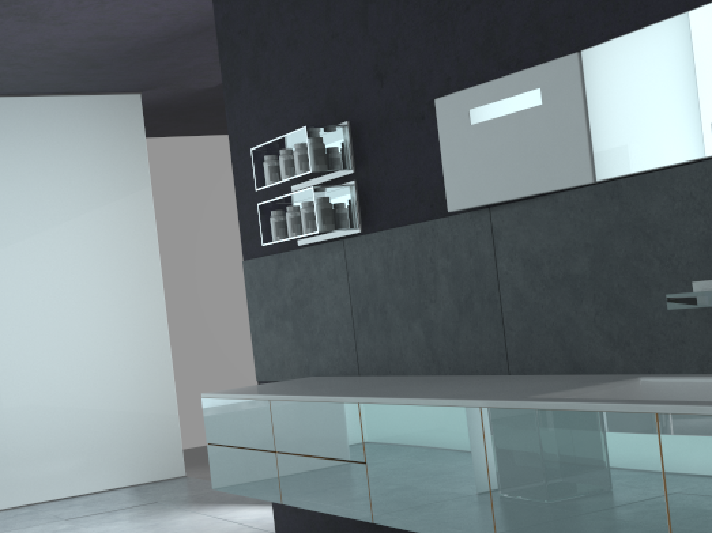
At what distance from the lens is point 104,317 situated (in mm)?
11469

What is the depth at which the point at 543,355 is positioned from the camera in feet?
17.3

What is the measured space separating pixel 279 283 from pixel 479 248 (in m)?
2.19

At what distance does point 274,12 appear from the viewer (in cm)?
731

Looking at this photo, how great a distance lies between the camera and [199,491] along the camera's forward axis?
10.6 meters

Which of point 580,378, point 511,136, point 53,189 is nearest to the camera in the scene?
point 580,378

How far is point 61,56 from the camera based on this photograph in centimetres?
994

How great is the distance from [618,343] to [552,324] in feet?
1.38

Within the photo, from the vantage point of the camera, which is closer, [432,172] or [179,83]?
[432,172]

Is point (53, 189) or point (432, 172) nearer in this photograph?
point (432, 172)

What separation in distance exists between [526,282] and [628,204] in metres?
0.75

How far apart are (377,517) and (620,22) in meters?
2.29

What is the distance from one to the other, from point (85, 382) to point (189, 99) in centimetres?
319

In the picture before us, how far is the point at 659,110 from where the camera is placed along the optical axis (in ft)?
14.8

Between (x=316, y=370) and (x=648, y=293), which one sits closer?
(x=648, y=293)

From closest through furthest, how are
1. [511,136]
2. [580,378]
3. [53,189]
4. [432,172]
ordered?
[580,378], [511,136], [432,172], [53,189]

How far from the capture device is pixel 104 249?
454 inches

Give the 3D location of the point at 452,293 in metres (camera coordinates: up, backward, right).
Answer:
(-0.13, -5.86, 0.47)

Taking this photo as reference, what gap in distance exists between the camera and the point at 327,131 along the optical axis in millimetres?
6578

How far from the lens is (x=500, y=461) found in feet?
14.4

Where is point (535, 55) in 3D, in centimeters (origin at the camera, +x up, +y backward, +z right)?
(90, -519, 77)

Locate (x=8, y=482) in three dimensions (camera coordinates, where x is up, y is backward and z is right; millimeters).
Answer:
(-1963, -10907, -3157)

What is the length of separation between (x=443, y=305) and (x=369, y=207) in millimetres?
851
